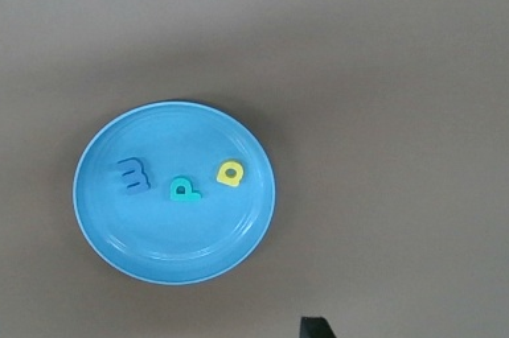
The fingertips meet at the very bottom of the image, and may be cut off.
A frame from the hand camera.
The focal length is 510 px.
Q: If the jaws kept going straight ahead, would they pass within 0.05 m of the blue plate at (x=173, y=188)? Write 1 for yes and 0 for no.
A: 1
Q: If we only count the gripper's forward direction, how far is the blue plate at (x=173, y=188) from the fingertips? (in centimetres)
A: Still 34.8 cm.
